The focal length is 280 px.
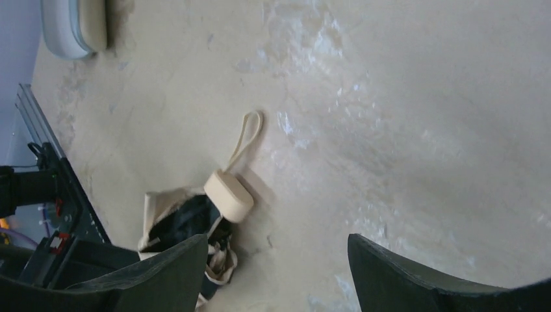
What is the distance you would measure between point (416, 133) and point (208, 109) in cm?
21.9

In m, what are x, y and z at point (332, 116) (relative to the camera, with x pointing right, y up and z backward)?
(0.044, 0.036, -0.237)

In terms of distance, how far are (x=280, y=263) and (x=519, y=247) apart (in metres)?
0.185

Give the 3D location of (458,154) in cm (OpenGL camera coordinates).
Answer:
(11.9, 0.4, -18.8)

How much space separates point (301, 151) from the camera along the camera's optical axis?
0.255 meters

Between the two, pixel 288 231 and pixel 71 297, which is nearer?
pixel 71 297

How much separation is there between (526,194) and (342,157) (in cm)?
12.0

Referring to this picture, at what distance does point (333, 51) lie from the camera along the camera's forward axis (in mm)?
234

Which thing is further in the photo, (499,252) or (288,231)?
(288,231)

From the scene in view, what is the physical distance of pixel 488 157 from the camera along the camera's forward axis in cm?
17.8

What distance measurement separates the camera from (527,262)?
170 millimetres

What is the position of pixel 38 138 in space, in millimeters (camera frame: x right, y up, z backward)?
(-540, 49, -622)

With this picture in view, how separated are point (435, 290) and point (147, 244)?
0.948ft

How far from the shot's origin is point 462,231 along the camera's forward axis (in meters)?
0.188

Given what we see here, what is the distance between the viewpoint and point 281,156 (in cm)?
26.7

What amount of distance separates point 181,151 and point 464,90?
11.68 inches

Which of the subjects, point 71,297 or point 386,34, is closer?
point 71,297

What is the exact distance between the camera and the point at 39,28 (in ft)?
1.943

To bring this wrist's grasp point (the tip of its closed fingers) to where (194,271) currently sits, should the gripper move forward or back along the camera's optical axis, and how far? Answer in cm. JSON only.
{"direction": "back", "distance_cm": 2.5}

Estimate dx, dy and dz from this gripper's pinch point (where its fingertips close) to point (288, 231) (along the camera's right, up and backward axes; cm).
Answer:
(1.0, -3.2, -12.1)

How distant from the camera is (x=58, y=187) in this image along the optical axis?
1.775 ft

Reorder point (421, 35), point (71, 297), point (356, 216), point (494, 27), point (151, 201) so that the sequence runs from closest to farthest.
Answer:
point (71, 297)
point (494, 27)
point (421, 35)
point (356, 216)
point (151, 201)

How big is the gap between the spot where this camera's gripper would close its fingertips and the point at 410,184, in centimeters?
11.5

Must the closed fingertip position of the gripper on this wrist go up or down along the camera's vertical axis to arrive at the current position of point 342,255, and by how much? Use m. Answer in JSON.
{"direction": "down", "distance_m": 0.045}

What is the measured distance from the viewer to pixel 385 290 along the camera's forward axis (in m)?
0.094

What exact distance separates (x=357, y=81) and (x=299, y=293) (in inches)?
7.70

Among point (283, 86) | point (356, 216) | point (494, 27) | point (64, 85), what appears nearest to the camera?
point (494, 27)
